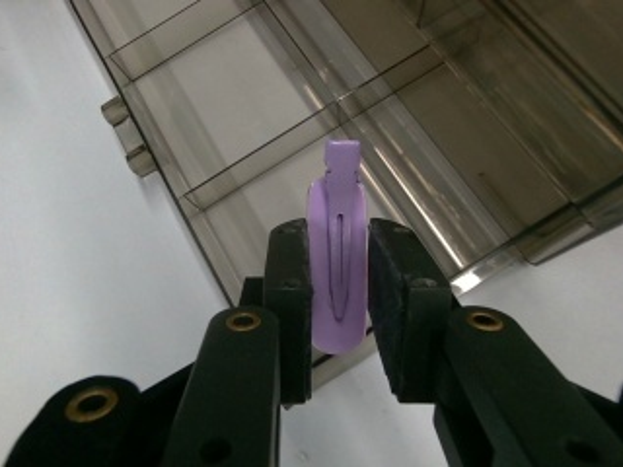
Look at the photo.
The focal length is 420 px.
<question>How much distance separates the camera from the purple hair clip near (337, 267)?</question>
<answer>9.5 centimetres</answer>
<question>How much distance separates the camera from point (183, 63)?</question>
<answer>18.4 centimetres</answer>
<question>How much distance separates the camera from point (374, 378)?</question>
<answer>14.3 centimetres</answer>
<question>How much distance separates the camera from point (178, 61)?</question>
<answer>18.4 centimetres</answer>
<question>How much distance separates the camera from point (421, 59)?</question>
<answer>17.0 centimetres</answer>
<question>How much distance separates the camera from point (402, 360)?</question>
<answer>7.8 centimetres</answer>
